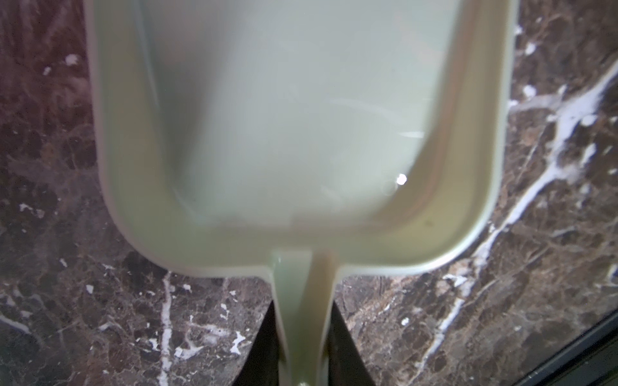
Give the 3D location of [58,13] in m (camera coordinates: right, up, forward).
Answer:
(-0.098, 0.065, 0.087)

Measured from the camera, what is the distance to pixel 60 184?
0.110 metres

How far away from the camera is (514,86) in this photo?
9.2cm

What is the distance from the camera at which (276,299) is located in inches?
2.74

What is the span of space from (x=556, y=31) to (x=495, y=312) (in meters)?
0.138

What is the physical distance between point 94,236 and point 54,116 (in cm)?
6.0

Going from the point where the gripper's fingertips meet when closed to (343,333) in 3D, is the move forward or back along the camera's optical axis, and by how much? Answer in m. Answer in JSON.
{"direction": "back", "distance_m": 0.021}

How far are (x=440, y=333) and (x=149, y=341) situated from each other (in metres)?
0.190

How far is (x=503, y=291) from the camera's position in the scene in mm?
126

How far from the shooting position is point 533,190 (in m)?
0.106

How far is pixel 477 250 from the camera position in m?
0.118

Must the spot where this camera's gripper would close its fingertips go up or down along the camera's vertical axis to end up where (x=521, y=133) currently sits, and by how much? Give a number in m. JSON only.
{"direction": "up", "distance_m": 0.073}

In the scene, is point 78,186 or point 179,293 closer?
point 78,186

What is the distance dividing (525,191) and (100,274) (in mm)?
235

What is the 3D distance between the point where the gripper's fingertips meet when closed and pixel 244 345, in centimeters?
7.9

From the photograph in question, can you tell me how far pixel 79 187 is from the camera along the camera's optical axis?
11.0 cm

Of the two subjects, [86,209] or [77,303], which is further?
[77,303]

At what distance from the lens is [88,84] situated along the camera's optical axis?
9.5 centimetres

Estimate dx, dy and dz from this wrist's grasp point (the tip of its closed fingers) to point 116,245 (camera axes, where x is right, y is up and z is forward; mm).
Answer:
(-104, 20, 27)

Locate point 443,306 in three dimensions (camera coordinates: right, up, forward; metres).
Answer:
(0.085, -0.067, 0.130)

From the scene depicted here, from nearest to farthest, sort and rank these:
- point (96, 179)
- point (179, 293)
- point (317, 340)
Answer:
point (317, 340)
point (96, 179)
point (179, 293)

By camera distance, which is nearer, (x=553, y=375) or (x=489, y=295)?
(x=489, y=295)

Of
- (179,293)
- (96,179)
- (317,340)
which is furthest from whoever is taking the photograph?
(179,293)

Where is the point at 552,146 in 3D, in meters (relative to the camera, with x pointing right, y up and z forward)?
(0.115, 0.017, 0.099)

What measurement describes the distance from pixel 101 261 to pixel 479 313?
226mm

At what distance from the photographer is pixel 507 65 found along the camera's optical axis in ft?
0.263
